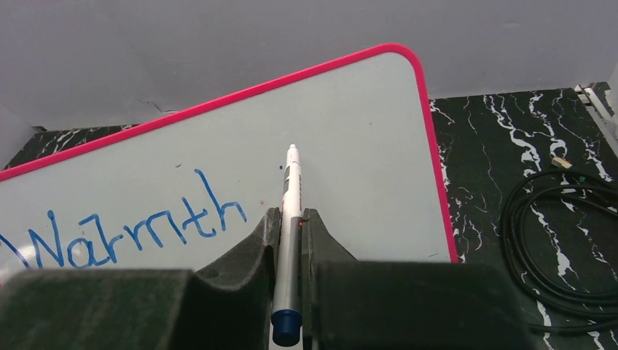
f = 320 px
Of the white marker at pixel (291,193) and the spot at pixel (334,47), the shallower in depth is the white marker at pixel (291,193).
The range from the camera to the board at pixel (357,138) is 230 millimetres.
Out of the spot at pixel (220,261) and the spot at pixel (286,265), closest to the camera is the spot at pixel (220,261).
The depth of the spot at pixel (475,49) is 485 millimetres.
